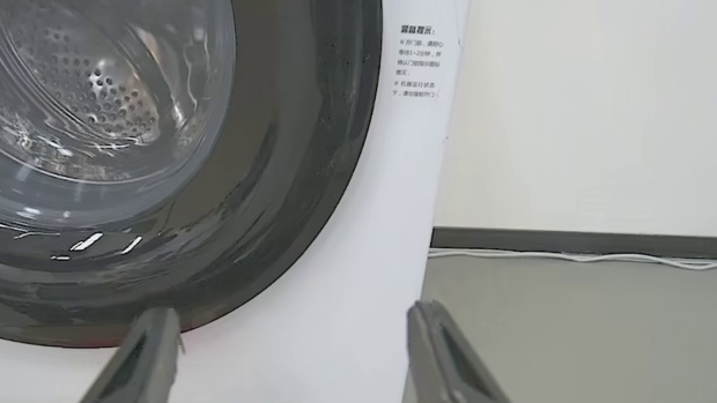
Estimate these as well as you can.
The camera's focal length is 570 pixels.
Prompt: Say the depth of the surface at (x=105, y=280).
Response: The surface at (x=105, y=280) sits about 0.46 metres away.

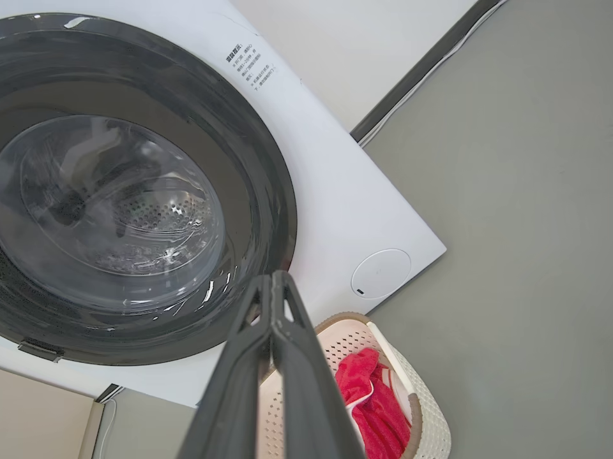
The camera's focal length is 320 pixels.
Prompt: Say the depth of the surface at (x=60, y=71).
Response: The surface at (x=60, y=71) sits about 0.30 metres away.

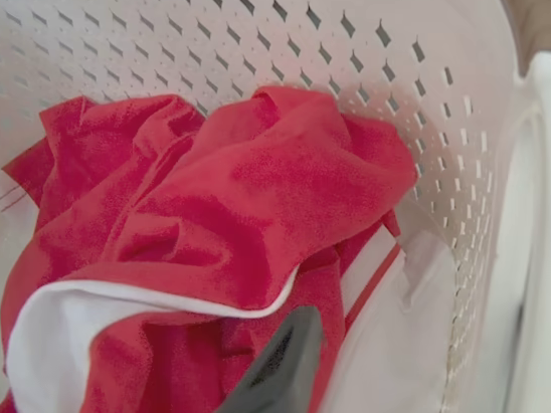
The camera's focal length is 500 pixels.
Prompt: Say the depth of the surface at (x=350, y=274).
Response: The surface at (x=350, y=274) sits about 0.17 metres away.

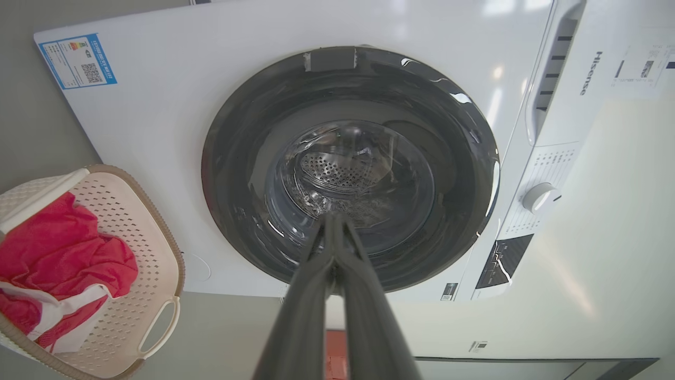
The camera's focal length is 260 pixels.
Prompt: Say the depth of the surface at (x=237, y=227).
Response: The surface at (x=237, y=227) sits about 0.52 metres away.

